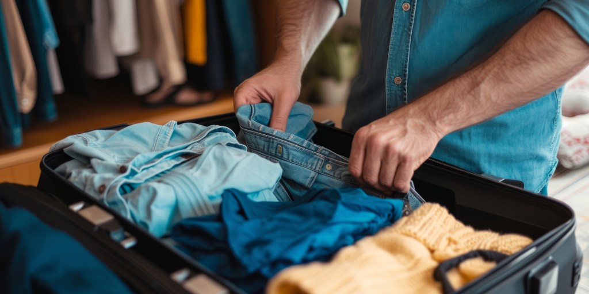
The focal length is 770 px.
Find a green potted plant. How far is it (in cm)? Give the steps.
Location: (333, 66)
Opposite edges: (318, 101), (351, 25)
Span in pixels = √((351 - 318)² + (101 - 25)²) = 83 px
Physical span ≈ 22.0 cm
Distance from the camera = focal length · physical span / span in pixels = 770 · 22.0 / 83 = 204.1 cm
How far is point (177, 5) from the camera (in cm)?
159.3
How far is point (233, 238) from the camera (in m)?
0.61
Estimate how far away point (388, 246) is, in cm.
60.3
